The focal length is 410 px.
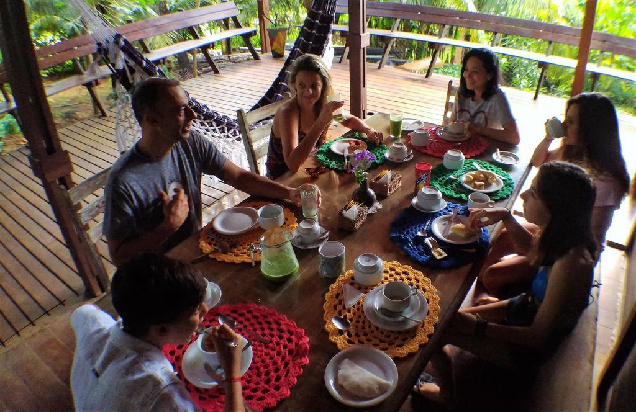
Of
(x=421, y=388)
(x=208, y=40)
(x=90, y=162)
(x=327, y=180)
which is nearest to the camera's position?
(x=421, y=388)

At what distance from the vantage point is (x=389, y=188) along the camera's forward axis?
5.55ft

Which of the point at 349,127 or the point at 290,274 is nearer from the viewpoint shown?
the point at 290,274

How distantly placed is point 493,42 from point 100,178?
4.71 metres

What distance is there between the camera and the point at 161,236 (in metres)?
1.55

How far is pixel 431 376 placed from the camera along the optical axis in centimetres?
164

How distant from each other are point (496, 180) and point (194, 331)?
1346mm

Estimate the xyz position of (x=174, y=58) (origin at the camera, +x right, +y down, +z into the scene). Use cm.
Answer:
(-236, -243, 675)

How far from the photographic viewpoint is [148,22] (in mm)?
4988

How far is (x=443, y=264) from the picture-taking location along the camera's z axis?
130cm

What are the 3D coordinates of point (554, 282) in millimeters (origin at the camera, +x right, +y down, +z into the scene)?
(687, 221, 1195)

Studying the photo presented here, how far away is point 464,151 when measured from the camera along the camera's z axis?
202 cm

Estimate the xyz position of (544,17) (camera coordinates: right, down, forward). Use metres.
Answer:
(3.41, -2.84, 6.21)

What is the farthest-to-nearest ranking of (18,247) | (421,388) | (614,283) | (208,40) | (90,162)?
(208,40)
(90,162)
(18,247)
(614,283)
(421,388)

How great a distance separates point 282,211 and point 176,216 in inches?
15.5

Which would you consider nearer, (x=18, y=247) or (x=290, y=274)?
(x=290, y=274)

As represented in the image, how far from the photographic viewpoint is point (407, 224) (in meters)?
1.50

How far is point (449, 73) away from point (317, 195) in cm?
565

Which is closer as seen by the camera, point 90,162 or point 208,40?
point 90,162

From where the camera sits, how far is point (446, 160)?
185cm

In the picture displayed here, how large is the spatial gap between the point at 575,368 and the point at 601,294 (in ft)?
4.10

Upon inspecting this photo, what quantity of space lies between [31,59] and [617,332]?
9.63 feet

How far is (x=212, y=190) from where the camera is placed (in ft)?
11.0
